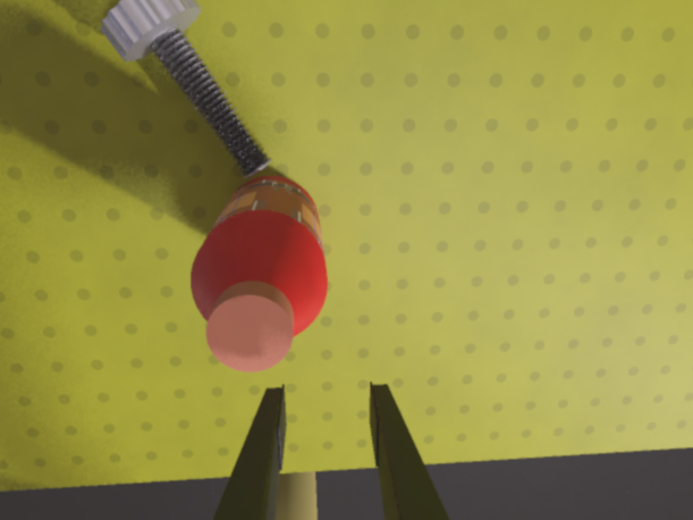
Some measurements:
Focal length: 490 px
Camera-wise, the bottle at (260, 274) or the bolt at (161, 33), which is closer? It's the bottle.
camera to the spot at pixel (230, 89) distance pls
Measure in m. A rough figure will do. I'd estimate 0.29 meters.
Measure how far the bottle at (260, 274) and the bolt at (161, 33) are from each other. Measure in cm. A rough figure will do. Best guess: 14 centimeters.
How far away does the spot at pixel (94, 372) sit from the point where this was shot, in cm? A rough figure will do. The spot at pixel (94, 372) sits about 34 centimeters away.
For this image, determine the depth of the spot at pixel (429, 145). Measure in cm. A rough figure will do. 31 centimeters.
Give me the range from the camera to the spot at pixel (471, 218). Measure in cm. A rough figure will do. Somewhere near 33 centimeters.
